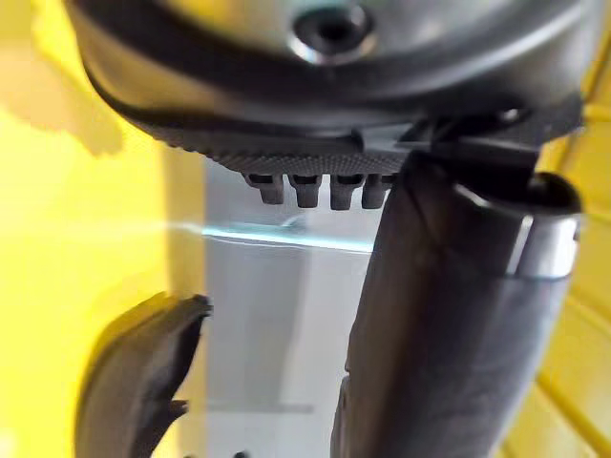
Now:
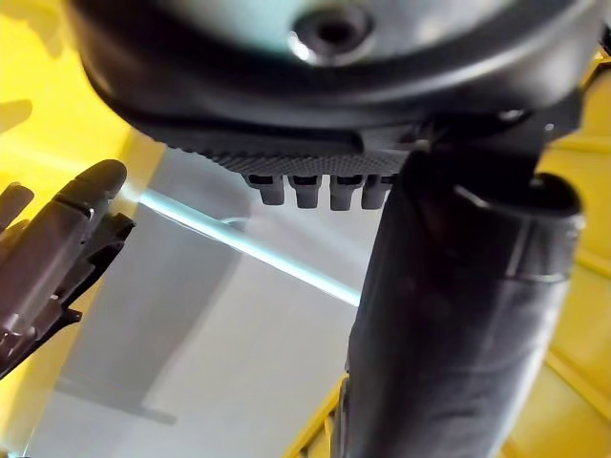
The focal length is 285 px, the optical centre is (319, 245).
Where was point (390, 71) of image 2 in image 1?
on the gripper
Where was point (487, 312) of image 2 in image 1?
on the gripper
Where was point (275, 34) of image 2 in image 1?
moved
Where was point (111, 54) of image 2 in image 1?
on the gripper
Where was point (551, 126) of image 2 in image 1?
on the gripper
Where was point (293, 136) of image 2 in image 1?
on the gripper
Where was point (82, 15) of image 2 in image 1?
on the gripper
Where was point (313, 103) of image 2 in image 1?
on the gripper
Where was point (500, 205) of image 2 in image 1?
on the gripper
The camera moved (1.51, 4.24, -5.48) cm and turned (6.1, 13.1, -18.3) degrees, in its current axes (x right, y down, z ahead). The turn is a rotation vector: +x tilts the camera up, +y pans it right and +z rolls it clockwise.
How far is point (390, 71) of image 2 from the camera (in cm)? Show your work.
Match in image 1: it moves with the camera, so can't triangulate
Depth ≈ 4.5 cm
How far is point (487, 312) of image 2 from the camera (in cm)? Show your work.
Match in image 1: it moves with the camera, so can't triangulate
Depth ≈ 4.8 cm
